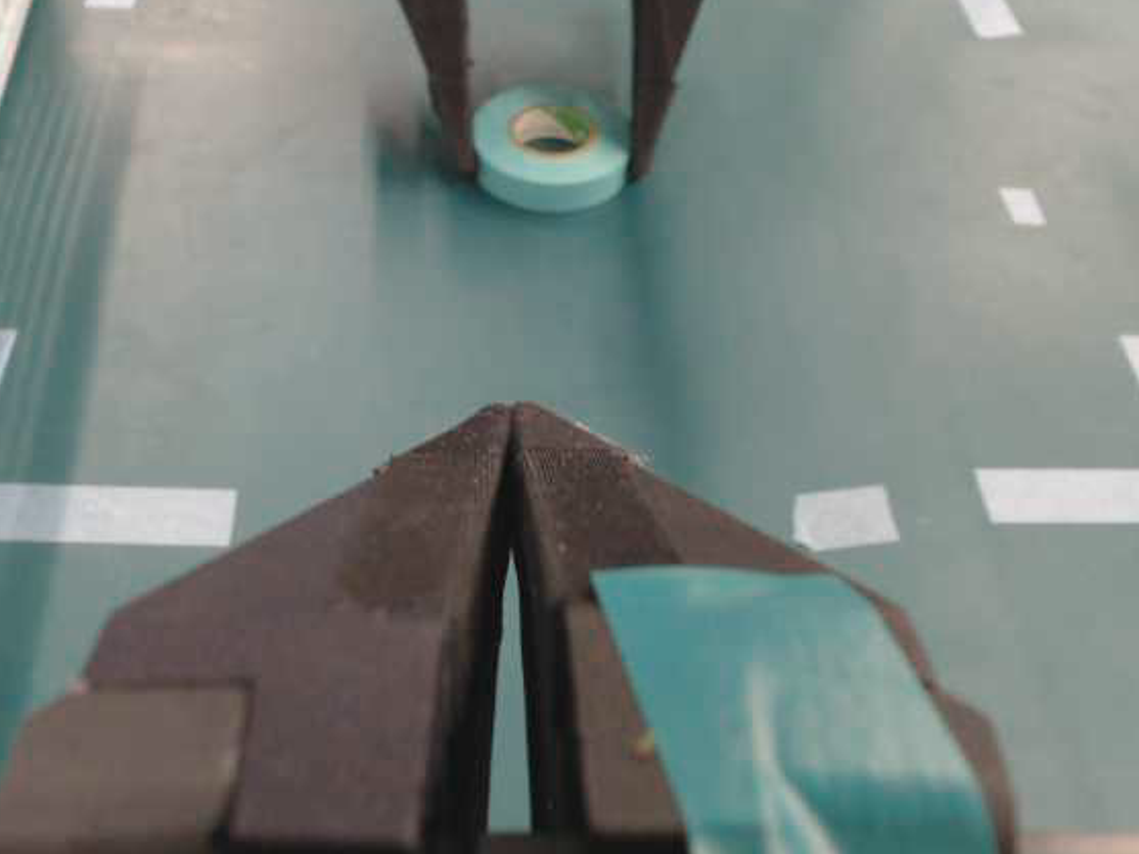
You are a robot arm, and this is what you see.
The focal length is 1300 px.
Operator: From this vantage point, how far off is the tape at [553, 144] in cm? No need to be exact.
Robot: 43
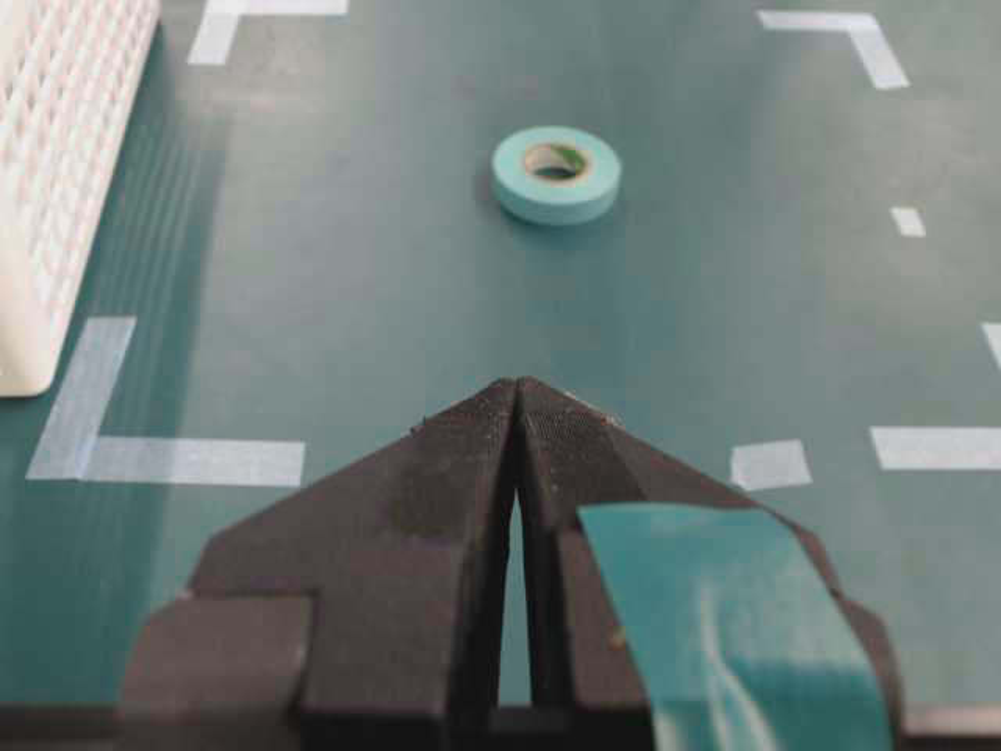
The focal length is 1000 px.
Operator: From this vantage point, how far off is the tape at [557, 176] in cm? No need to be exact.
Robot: 43
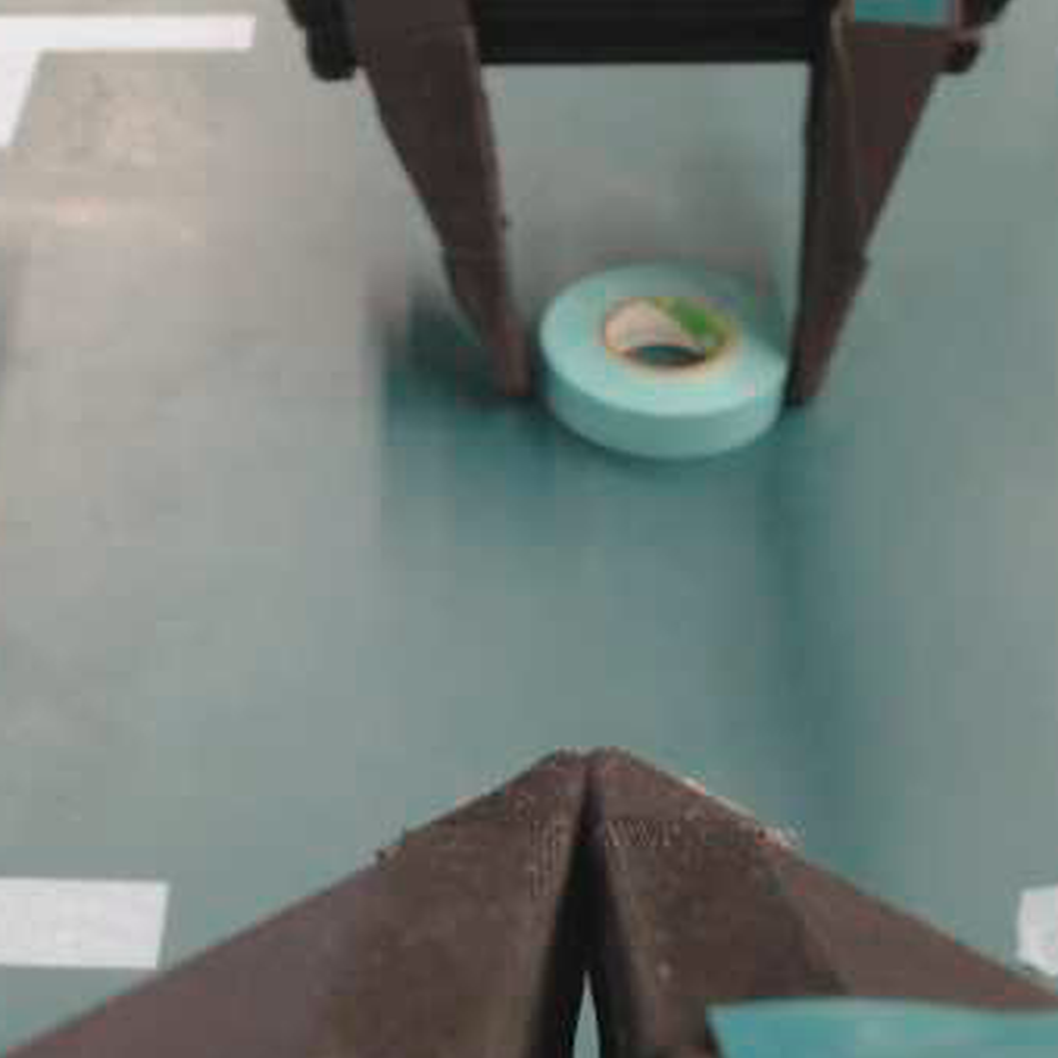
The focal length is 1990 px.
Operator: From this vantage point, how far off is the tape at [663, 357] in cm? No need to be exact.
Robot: 43
